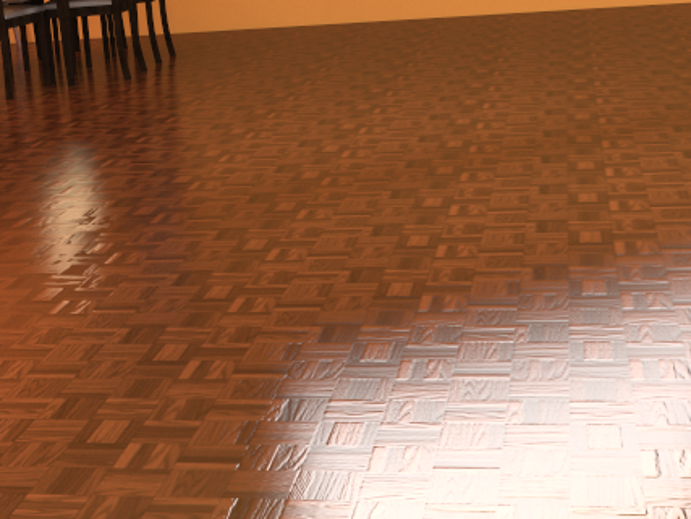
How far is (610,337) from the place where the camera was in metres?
2.85

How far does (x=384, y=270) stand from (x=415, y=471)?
116cm

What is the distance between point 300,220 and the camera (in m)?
3.94

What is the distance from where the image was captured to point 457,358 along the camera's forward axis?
2.78 m

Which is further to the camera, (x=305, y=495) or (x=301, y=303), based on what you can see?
(x=301, y=303)

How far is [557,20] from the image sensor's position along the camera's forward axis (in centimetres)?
816

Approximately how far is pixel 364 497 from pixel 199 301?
1138 mm

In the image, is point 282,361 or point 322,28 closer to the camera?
point 282,361

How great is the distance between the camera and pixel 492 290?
10.5 feet

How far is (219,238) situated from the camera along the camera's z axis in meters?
3.80

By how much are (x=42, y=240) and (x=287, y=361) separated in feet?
4.36

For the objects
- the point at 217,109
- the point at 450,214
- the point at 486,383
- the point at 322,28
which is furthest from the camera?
the point at 322,28

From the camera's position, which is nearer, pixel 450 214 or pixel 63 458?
pixel 63 458

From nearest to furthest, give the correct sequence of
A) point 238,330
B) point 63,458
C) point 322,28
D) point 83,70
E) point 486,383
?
point 63,458
point 486,383
point 238,330
point 83,70
point 322,28

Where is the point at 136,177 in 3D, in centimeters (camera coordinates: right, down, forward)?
(-69, -27, 467)

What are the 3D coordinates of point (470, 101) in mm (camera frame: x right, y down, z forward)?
(487, -625, 5679)

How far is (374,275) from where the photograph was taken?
11.1ft

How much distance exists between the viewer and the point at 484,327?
2955mm

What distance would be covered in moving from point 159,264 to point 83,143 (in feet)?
6.25

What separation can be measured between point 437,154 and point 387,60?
2.41 meters

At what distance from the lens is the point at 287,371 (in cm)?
277

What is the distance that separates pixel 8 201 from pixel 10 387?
5.81 feet

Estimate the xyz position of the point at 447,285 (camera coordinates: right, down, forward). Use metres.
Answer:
(0.23, 0.06, 3.26)
